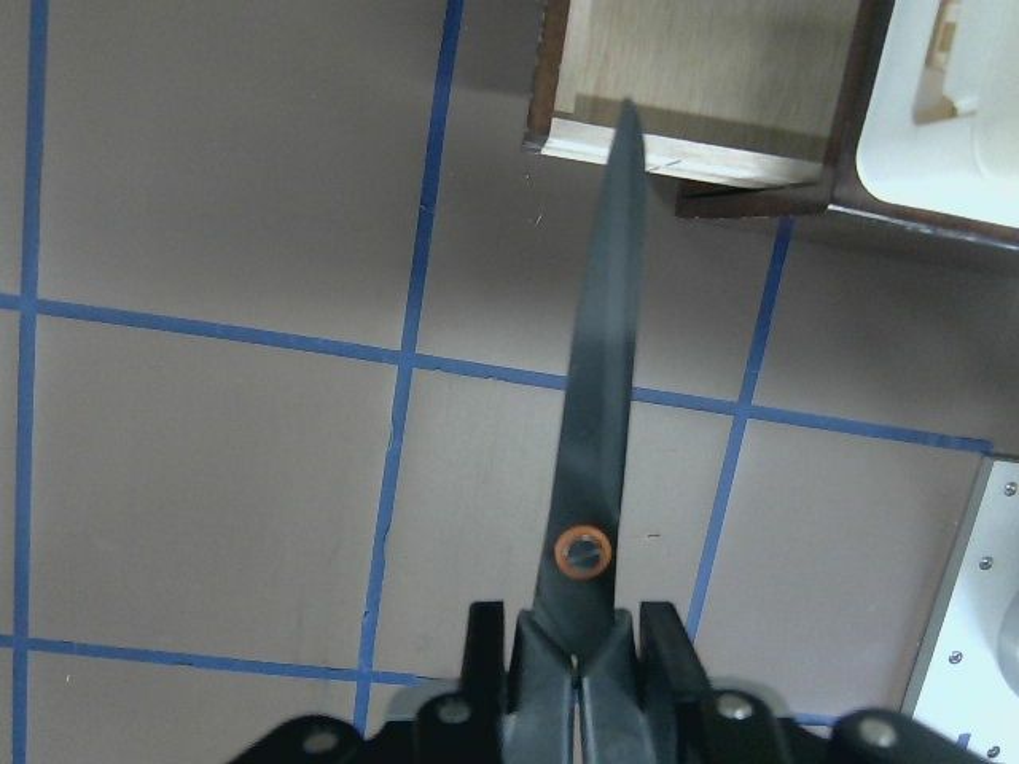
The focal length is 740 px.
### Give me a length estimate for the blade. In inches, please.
3.8 inches.

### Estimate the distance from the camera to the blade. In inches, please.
5.7 inches.

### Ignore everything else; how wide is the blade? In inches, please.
0.5 inches.

